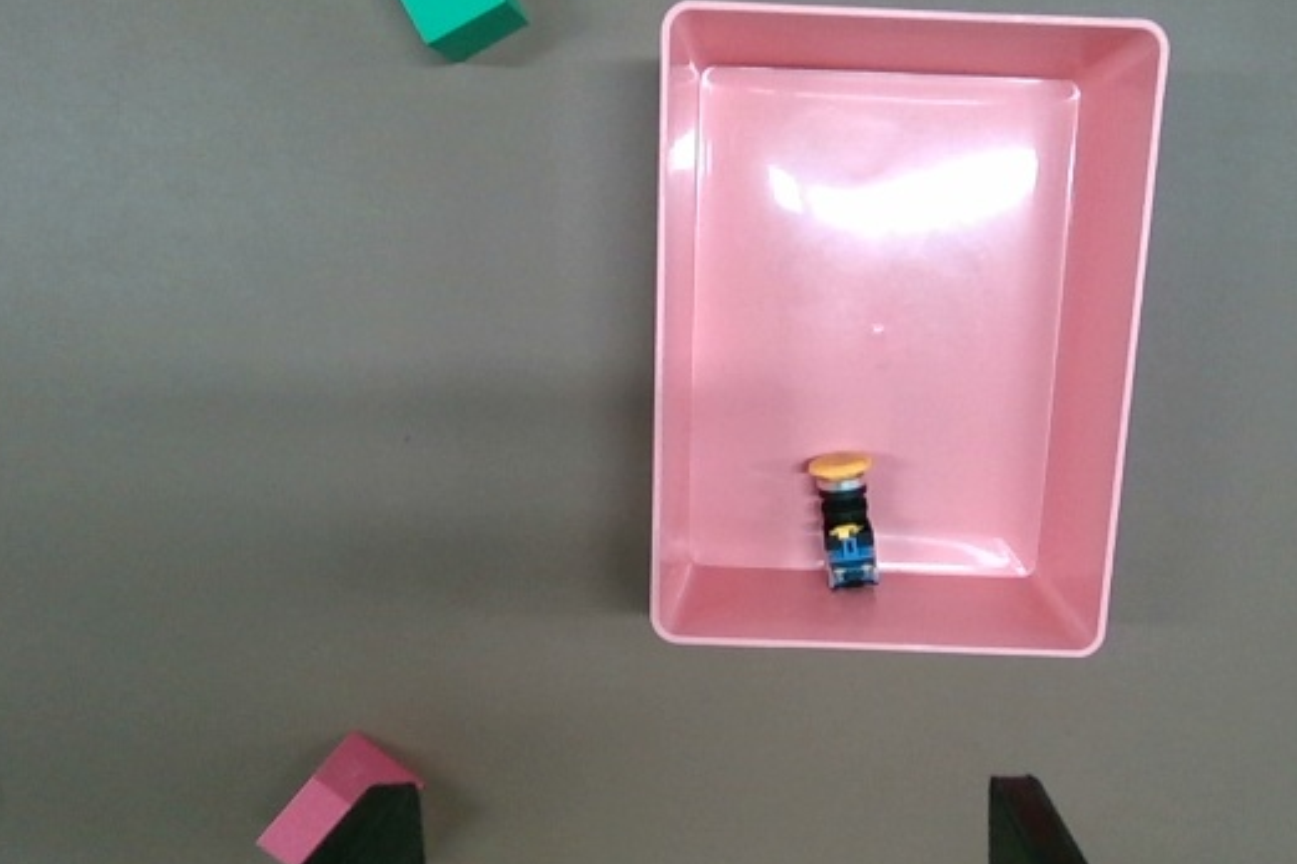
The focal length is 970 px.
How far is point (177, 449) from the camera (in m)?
0.592
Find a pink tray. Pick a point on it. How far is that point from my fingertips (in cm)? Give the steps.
Where the fingertips would meet: pixel (705, 793), depth ~ 16.4 cm
Pink tray: pixel (904, 195), depth ~ 56.0 cm
Ahead = object depth - fingertip depth = 56.0 - 16.4 = 39.6 cm
Right of the fingertips ~ 9.0 cm
Down from the fingertips ~ -20.3 cm
Distance = sqrt(ahead**2 + right**2 + down**2) = sqrt(39.6**2 + 9.0**2 + (-20.3)**2) = 45.4 cm
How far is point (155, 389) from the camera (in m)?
0.584
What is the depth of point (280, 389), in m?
0.585
